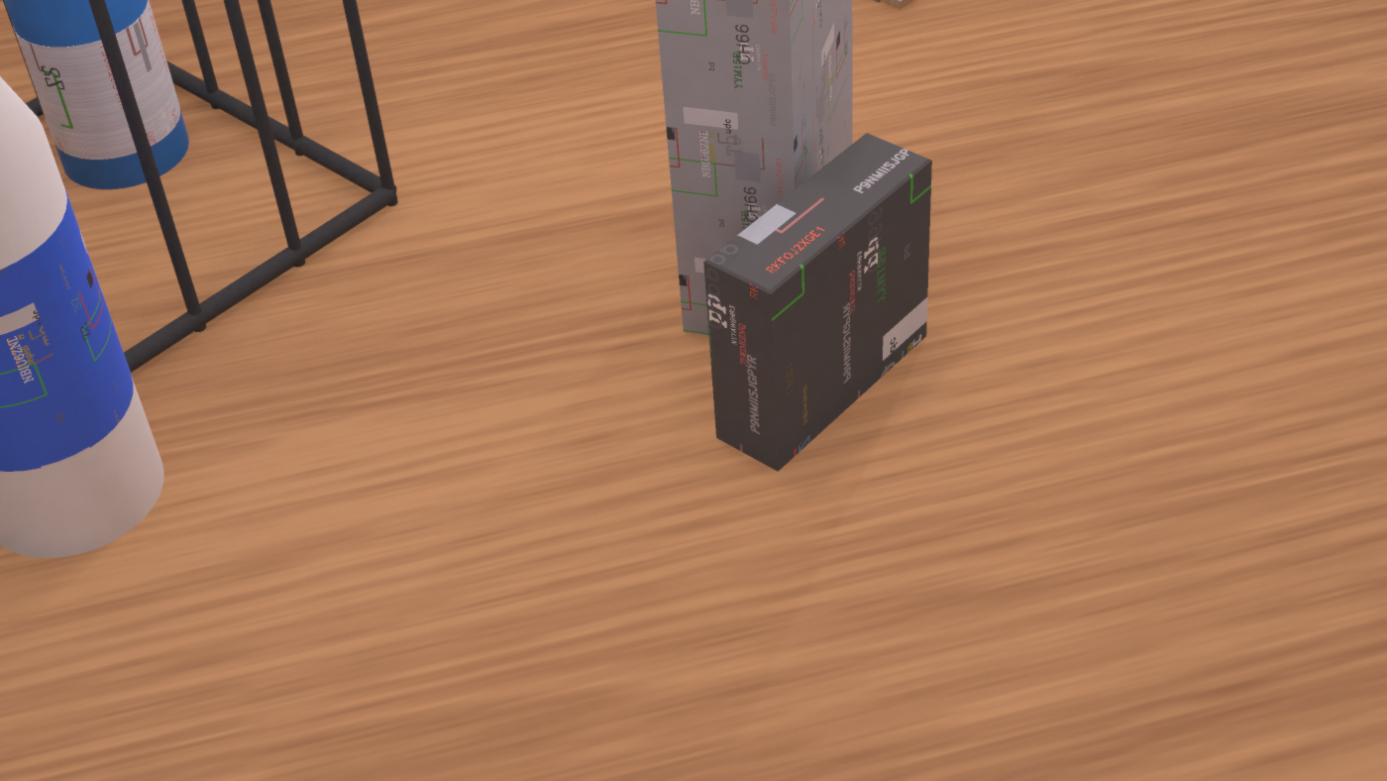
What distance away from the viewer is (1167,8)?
0.811 meters

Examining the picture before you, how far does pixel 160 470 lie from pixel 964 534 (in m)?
0.268

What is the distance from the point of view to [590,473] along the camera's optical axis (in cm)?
62.5

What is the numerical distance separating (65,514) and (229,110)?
243 millimetres

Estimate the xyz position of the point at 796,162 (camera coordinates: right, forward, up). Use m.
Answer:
(0.033, 0.611, 0.074)

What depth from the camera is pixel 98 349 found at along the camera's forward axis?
580 mm

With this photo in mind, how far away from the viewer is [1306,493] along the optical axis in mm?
599

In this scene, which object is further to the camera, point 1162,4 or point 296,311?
point 1162,4

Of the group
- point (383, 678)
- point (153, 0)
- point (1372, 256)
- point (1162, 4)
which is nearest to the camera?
point (383, 678)

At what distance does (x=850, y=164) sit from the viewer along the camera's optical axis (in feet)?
2.008

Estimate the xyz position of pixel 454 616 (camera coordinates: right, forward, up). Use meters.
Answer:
(-0.074, 0.583, -0.070)

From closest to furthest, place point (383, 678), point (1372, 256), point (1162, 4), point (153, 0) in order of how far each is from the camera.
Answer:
1. point (383, 678)
2. point (1372, 256)
3. point (1162, 4)
4. point (153, 0)

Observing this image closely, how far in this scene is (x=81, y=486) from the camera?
0.596m

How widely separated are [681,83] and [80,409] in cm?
21.3

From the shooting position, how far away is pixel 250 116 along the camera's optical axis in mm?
779

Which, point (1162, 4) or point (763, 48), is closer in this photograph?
point (763, 48)

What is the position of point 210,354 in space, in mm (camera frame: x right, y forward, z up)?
(-175, 681, 13)

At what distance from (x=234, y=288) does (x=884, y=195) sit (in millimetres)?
251

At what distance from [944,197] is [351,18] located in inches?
9.14

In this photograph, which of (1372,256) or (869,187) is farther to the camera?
(1372,256)

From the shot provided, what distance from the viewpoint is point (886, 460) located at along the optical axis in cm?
62.1

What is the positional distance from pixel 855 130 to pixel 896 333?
0.143 metres

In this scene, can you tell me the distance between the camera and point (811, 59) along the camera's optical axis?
0.612m
